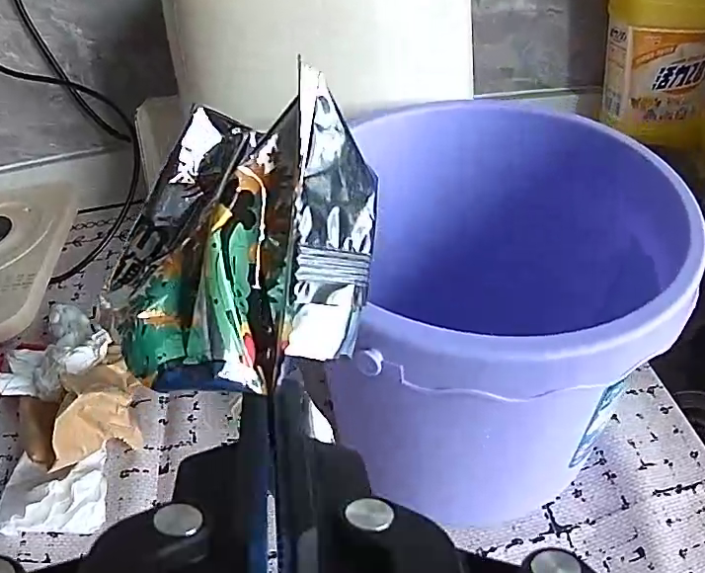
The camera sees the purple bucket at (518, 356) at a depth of 0.188 metres.
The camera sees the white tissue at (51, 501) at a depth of 0.308 metres.
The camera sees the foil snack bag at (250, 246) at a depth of 0.116 metres.
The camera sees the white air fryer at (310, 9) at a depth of 0.310 metres.
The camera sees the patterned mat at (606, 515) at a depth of 0.305 metres.
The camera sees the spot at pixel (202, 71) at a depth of 0.347 metres.
